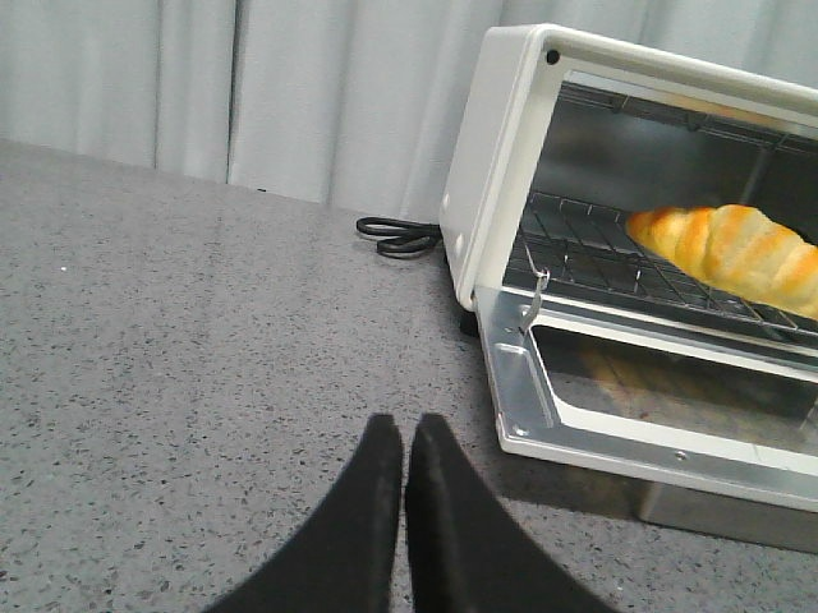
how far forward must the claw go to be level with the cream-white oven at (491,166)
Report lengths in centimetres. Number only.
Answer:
29.0
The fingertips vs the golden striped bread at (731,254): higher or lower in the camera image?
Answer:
lower
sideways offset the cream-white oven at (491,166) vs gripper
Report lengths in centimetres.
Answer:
right 5.5
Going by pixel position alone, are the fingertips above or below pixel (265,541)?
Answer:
above
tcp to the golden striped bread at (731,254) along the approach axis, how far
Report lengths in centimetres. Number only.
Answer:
26.8
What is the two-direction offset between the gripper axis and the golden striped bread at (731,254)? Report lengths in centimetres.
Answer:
right 20.0 and down 4.9
